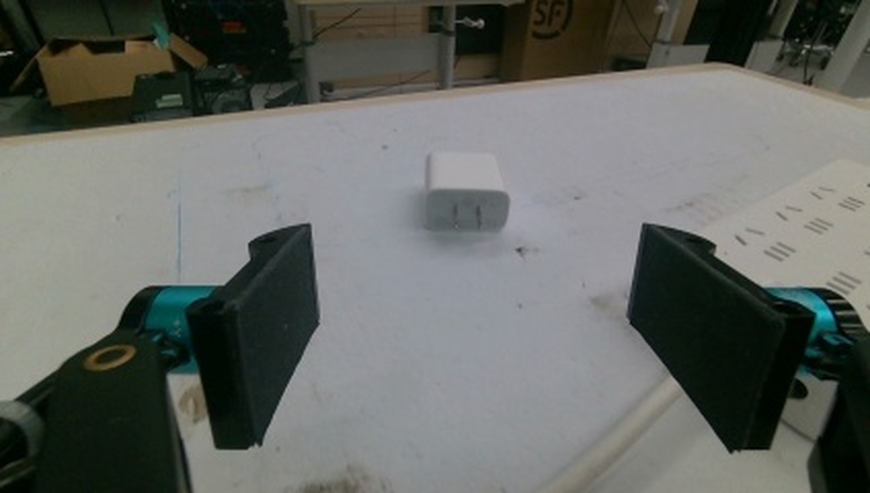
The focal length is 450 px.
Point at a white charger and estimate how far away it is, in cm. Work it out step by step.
Pixel: (466, 196)
Opposite edges: (427, 191), (503, 191)
Apparent span = 503 - 427 = 76 px
Actual span ≈ 4.1 cm
Depth = focal length · actual span / apparent span = 450 · 4.1 / 76 = 24.3 cm
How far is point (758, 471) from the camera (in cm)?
14.8
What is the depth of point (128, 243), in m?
0.236
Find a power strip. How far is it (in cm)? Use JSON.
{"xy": [793, 241], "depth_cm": 20.8}
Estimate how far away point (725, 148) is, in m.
0.368
